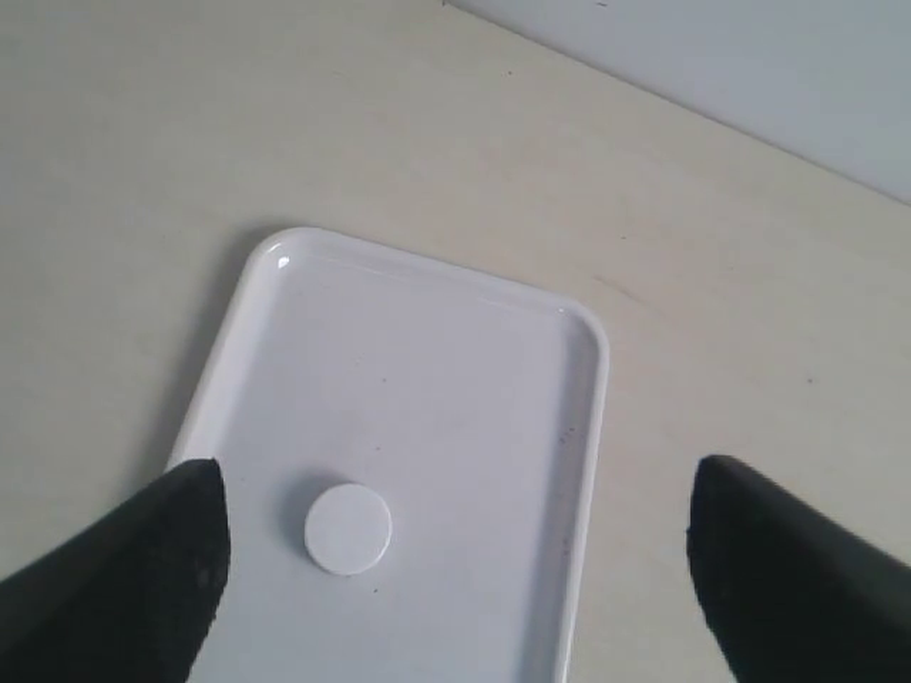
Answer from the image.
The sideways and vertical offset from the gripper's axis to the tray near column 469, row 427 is 0.008 meters right and 0.101 meters down.
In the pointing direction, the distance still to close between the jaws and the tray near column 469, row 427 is 0.206 meters.
